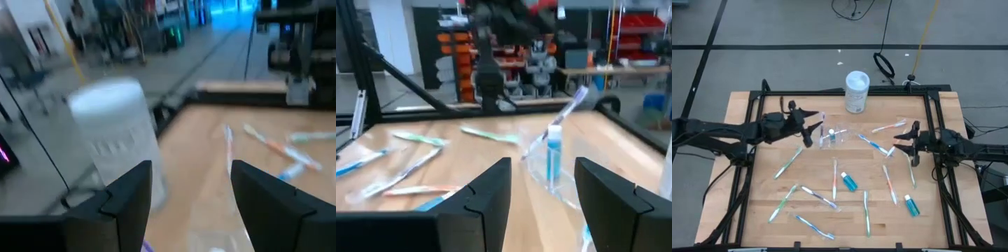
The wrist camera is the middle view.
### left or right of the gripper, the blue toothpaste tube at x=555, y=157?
Right

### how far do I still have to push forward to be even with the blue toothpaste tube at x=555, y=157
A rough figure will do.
9 inches

